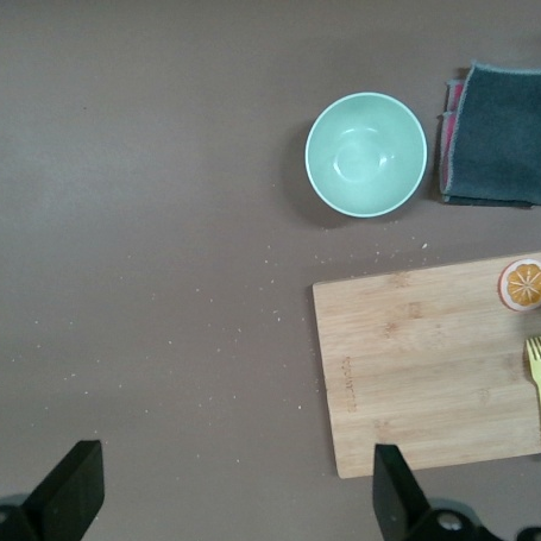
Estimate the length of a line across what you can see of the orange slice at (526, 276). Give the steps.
Real size ≈ 5.6 cm
Opposite edges: (526, 259), (526, 309)
Size in pixels = 309 - 259 = 50 px
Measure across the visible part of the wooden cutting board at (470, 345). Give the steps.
Real size ≈ 23.5 cm
Opposite edges: (460, 264), (485, 458)
Size in pixels = sqrt((485 - 460)^2 + (458 - 264)^2) = 196 px
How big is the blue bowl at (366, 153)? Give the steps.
Real size ≈ 12.0 cm
Opposite edges: (366, 93), (366, 216)
Size in pixels = 216 - 93 = 123 px
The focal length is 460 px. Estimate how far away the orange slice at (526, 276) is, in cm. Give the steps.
Depth = focal length * real size / size in pixels = 460 * 5.6 / 50 = 51.5 cm
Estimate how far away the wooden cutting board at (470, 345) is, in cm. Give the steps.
Depth = focal length * real size / size in pixels = 460 * 23.5 / 196 = 55.2 cm
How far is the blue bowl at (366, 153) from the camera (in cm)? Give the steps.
Depth = focal length * real size / size in pixels = 460 * 12.0 / 123 = 44.9 cm
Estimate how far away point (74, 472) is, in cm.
12.8
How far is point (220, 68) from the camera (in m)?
0.494
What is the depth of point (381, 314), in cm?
51.8
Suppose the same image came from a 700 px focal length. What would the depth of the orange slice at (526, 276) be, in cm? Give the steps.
Depth = focal length * real size / size in pixels = 700 * 5.6 / 50 = 78.4 cm
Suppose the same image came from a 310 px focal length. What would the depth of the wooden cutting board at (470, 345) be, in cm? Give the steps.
Depth = focal length * real size / size in pixels = 310 * 23.5 / 196 = 37.2 cm
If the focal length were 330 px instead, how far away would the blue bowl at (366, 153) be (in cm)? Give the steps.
Depth = focal length * real size / size in pixels = 330 * 12.0 / 123 = 32.2 cm
